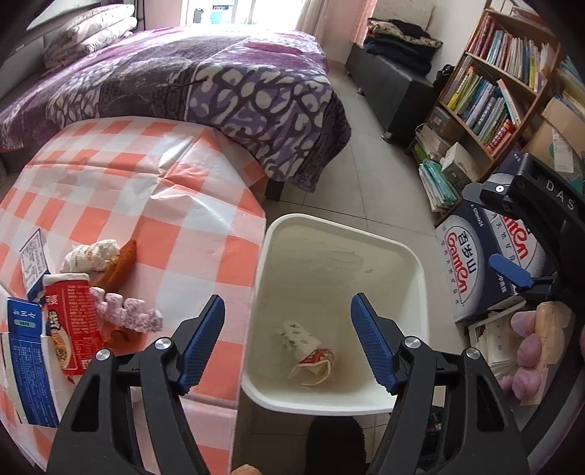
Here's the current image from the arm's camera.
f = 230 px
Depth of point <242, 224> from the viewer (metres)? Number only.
0.267
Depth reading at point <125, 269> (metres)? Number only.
0.182
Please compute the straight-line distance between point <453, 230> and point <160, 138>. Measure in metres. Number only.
0.861
